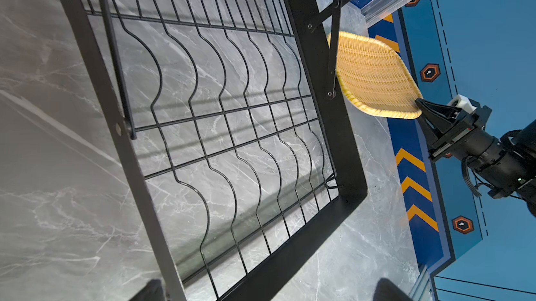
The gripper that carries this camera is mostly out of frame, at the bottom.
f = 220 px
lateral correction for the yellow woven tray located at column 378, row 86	21.5 cm to the right
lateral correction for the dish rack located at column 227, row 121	5.1 cm to the left
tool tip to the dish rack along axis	18.8 cm
